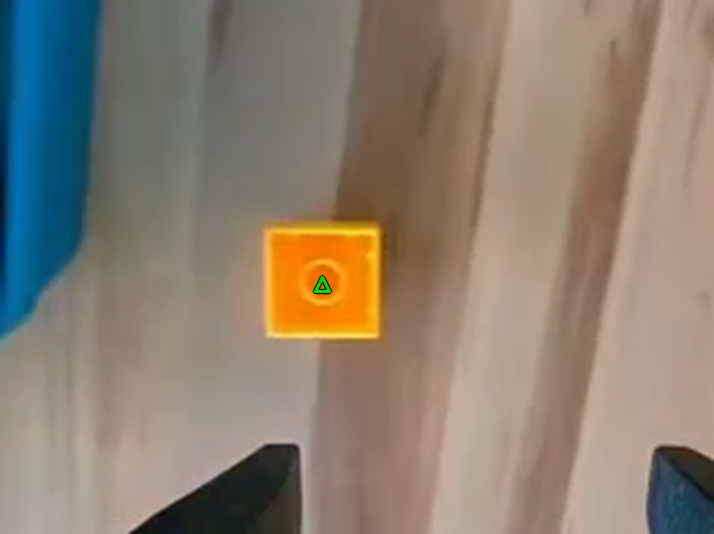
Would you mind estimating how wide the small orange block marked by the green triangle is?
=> 3.5 centimetres
